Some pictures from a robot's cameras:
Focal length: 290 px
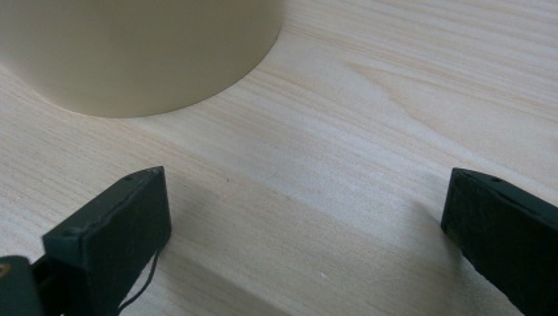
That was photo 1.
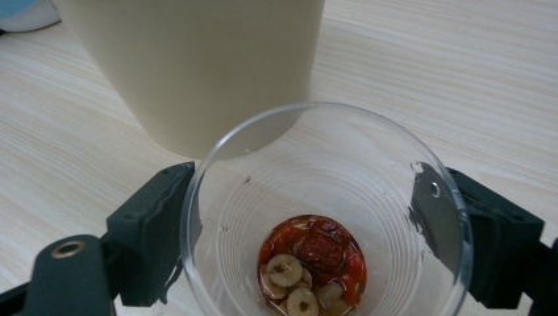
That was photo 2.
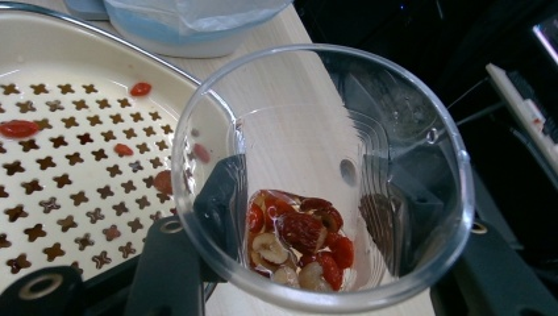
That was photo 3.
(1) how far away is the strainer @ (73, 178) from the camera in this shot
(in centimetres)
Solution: 13.8 centimetres.
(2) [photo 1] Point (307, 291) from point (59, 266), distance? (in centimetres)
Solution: 6.4 centimetres.
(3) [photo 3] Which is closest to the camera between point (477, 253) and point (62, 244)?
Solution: Point (477, 253).
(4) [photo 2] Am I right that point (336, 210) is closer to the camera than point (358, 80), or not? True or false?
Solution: True.
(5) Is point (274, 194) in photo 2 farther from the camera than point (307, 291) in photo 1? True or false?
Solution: True.
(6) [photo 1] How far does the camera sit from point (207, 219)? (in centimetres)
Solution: 9.9 centimetres.
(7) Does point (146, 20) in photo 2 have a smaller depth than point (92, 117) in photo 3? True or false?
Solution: True.
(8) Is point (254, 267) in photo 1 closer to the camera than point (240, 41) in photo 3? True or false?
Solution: True.
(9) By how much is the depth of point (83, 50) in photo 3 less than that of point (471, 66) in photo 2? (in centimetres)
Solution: 7.4 centimetres.
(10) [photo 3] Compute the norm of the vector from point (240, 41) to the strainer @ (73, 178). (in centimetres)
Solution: 29.9 centimetres.
